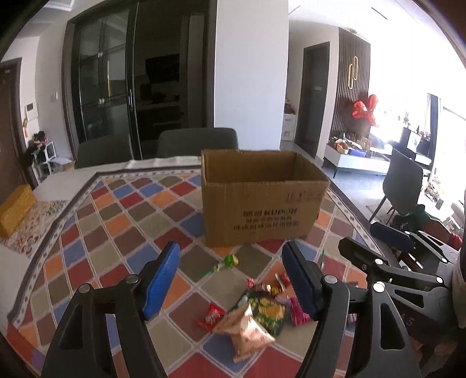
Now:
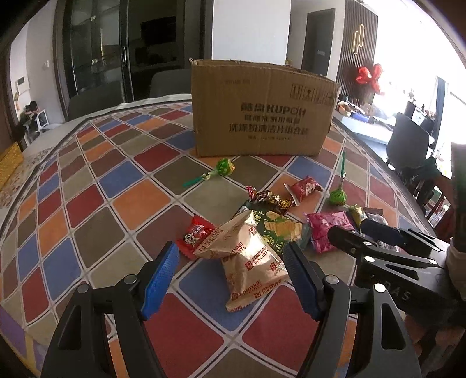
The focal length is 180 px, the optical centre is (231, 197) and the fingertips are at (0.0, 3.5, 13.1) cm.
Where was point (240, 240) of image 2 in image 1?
[241, 326]
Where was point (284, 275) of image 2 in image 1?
[269, 342]
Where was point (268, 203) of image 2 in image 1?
[261, 293]
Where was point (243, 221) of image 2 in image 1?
[244, 312]
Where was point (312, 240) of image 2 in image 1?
[292, 317]
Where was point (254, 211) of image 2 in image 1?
[251, 300]
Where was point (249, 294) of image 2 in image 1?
[247, 353]
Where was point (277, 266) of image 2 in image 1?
[265, 338]
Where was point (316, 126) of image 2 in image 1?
[306, 218]
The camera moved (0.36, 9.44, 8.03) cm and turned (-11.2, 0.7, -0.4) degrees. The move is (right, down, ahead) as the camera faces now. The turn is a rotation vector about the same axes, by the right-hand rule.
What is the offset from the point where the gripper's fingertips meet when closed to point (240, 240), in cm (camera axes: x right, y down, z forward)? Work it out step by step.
Same point in image 1: (241, 326)
Lens distortion: too large to triangulate
Depth by eye ≈ 13.8 cm
Right of the camera = (x - centre x) · depth / focal length = (240 - 231) · 13.8 / 180 = 0.7 cm
Down from the camera = (y - centre y) · depth / focal length = (240 - 197) · 13.8 / 180 = 3.3 cm
From the fingertips = (right, down, depth) - fingertips = (0.7, 3.3, 13.8) - (0.0, 3.5, 13.1) = (0.7, -0.2, 0.7) cm
Is that point where the fingertips would close? maybe
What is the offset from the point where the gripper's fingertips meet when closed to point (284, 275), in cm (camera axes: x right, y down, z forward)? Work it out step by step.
Same point in image 1: (269, 342)
Lens distortion: too large to triangulate
Depth by eye ≈ 14.3 cm
Right of the camera ≈ 4.7 cm
Down from the camera ≈ 6.9 cm
From the fingertips = (right, down, depth) - fingertips = (4.7, 6.9, 14.3) - (0.0, 3.5, 13.1) = (4.7, 3.4, 1.2) cm
Is that point where the fingertips would close? no
